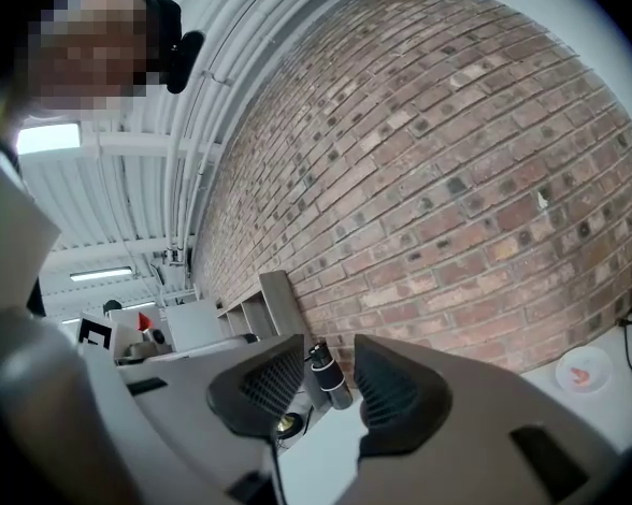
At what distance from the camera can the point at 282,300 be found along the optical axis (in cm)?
64.3

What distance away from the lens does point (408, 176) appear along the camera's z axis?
355 mm

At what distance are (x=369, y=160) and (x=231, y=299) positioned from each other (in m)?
1.430

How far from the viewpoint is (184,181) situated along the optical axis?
125.4 centimetres

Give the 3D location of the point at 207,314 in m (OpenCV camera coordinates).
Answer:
(-1.069, 0.595, 1.396)

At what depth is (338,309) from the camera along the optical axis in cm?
54.7

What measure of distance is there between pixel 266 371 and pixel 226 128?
6.190 feet

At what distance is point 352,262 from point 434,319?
0.932ft

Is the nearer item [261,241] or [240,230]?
[261,241]

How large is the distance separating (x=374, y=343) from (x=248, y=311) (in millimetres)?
817

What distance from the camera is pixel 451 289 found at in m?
0.309

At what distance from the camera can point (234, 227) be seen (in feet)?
3.549

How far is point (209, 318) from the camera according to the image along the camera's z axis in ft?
4.525

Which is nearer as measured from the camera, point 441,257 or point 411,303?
point 441,257

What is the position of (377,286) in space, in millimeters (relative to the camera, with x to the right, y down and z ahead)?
(177, 97, 442)

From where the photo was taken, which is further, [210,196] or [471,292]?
[210,196]

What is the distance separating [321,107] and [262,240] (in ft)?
2.145

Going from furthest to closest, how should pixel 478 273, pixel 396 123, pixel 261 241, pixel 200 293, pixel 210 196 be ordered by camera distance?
pixel 200 293
pixel 210 196
pixel 261 241
pixel 396 123
pixel 478 273

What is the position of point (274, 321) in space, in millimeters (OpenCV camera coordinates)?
(-159, 261, 580)

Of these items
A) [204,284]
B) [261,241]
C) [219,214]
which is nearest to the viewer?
[261,241]

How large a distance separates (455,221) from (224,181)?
150.6 centimetres

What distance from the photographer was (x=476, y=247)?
0.267m

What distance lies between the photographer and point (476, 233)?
0.264 metres
